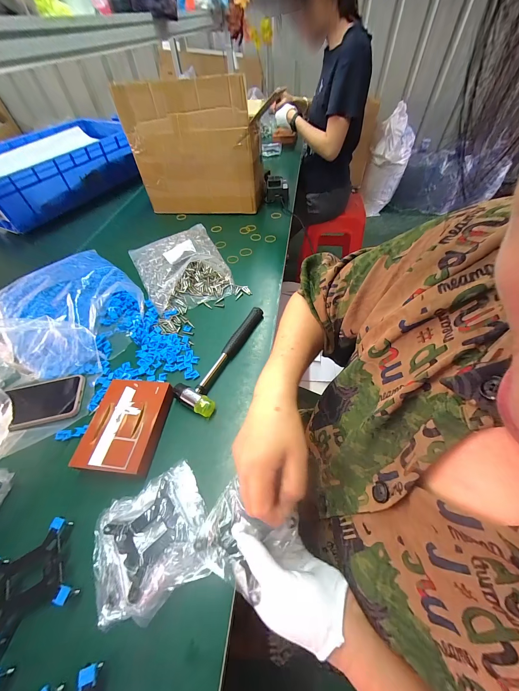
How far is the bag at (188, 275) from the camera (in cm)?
63.5
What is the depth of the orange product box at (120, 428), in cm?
39.6
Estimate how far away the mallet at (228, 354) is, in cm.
47.1
